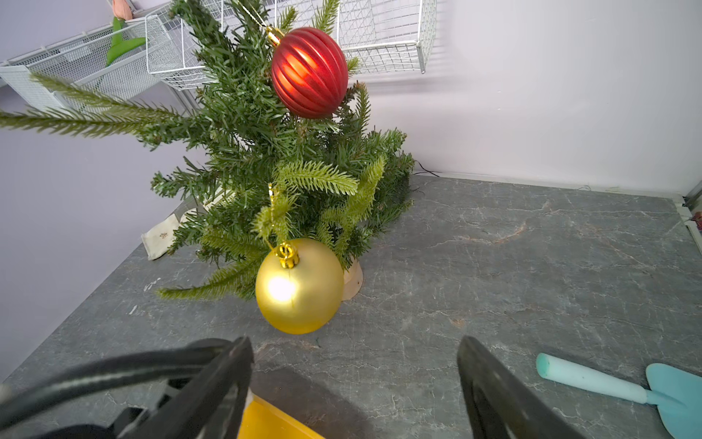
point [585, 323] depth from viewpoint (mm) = 340
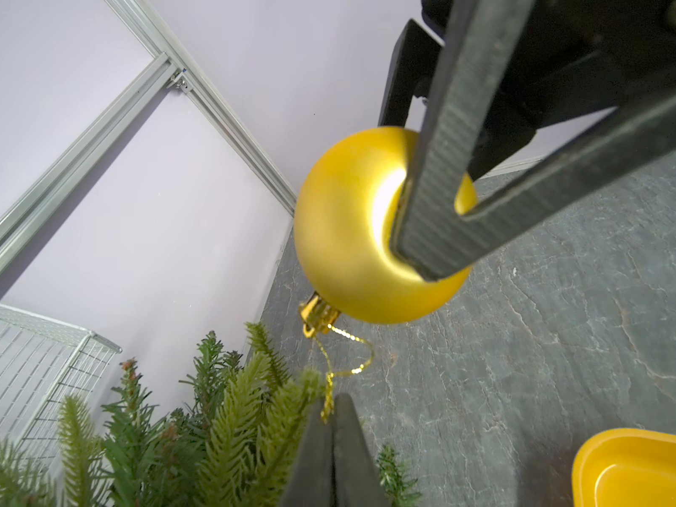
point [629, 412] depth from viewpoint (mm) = 287
